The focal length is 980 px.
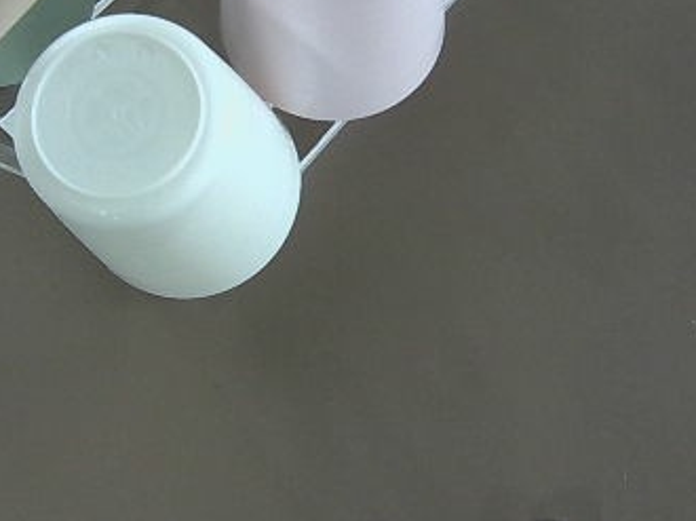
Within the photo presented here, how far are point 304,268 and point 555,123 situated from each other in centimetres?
12.1

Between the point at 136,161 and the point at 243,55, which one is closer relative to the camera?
the point at 136,161

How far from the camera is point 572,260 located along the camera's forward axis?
0.404m

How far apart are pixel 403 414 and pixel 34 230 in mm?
168

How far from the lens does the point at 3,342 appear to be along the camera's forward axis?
0.401m

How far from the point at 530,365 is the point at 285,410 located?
0.329ft

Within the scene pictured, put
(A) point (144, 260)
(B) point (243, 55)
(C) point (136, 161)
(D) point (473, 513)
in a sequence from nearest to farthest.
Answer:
(C) point (136, 161), (A) point (144, 260), (B) point (243, 55), (D) point (473, 513)

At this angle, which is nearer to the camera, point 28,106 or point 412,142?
point 28,106

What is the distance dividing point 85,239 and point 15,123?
37 mm

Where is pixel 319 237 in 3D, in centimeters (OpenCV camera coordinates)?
(-1.2, -1.0, 40.4)

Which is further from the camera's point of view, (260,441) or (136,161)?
(260,441)

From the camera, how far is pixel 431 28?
0.984 feet

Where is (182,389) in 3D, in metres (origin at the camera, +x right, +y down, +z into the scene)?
(-0.067, 0.052, 0.401)

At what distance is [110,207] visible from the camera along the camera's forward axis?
0.243 meters

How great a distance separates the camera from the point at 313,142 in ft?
1.330

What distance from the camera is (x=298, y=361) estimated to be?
1.319 ft

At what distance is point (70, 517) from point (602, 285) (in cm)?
23.3

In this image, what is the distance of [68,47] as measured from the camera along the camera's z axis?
24.6 centimetres

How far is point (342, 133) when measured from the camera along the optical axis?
0.406 metres

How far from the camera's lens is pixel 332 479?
0.400 meters

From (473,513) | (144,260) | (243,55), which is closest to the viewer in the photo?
(144,260)

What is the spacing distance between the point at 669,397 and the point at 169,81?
0.256 meters

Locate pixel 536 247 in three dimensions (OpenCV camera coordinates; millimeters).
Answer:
(77, -5, 404)
